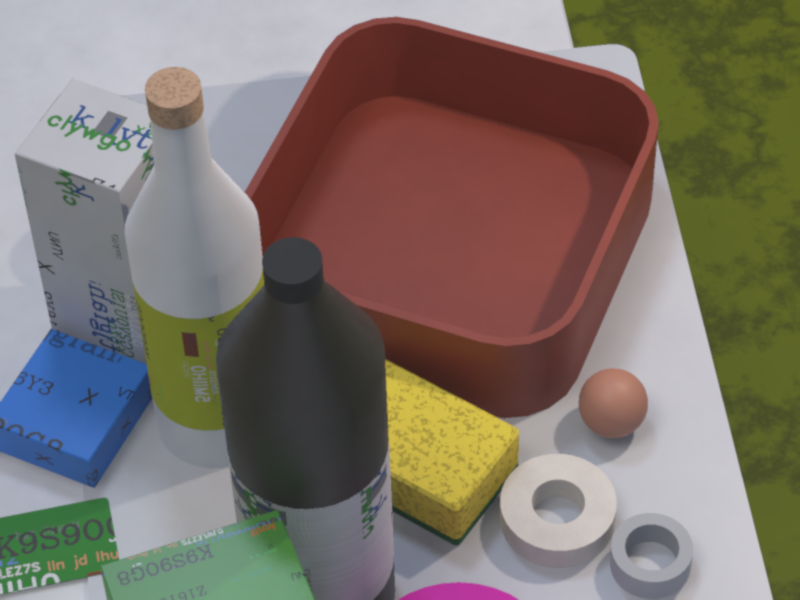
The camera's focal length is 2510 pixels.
How much distance separates the camera from the surface at <367, 326>? Round it. Answer in a sentence.
From the look of it, the surface at <367, 326> is 1.3 m from the camera.

Please report the distance between the lens and the sponge seen at <444, 456>. Round it. Answer in a sentence.
From the viewpoint of this photo, the sponge seen at <444, 456> is 1.5 m away.

The ball seen at <613, 403> vs the bottle seen at <311, 424>, which is nearer the lens? Answer in a sentence.
The ball seen at <613, 403> and the bottle seen at <311, 424> differ in depth, and the closer of them is the bottle.

Measure the straight-line distance from the ball seen at <613, 403> to the bottle seen at <311, 424>. Round it. Answer in a sentence.
The 3D distance between the ball seen at <613, 403> and the bottle seen at <311, 424> comes to 0.3 m.

How far from the camera would you say the surface at <389, 70> is? Round it. Answer in a sentence.
The camera is separated from the surface at <389, 70> by 1.7 m.

